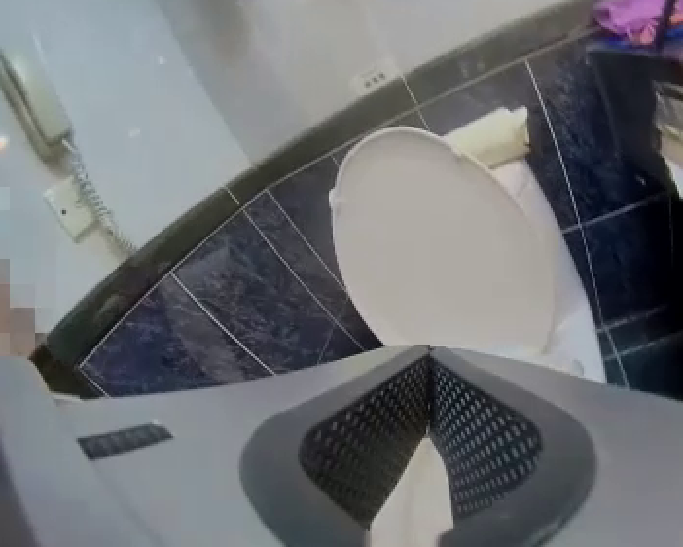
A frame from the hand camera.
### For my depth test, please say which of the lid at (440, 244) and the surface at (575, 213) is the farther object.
The surface at (575, 213), by depth.

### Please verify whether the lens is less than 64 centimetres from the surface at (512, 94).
Yes

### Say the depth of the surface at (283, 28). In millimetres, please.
That's 485 millimetres.

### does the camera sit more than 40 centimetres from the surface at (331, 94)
Yes

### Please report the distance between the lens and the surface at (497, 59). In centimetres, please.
It's about 37.4 centimetres away.

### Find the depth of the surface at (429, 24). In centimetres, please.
I'd say 38.2 centimetres.

